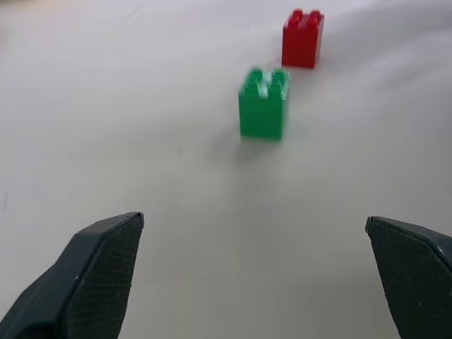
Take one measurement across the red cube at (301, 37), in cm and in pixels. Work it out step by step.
True size ~ 3.3 cm
Edges: (283, 36), (320, 40)
Apparent size = sqrt((320 - 283)**2 + (40 - 36)**2) = 37 px
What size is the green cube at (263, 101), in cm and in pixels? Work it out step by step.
True size ~ 5.1 cm
Edges: (260, 136), (266, 70)
Apparent size = sqrt((266 - 260)**2 + (136 - 70)**2) = 66 px
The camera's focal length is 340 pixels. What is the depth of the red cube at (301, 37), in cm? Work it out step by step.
Depth = focal length * true size / apparent size = 340 * 3.3 / 37 = 30.3 cm
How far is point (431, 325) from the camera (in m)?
0.071
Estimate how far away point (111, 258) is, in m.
0.076
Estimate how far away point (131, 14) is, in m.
0.459
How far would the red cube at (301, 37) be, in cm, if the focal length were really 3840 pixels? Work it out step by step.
Depth = focal length * true size / apparent size = 3840 * 3.3 / 37 = 342.5 cm
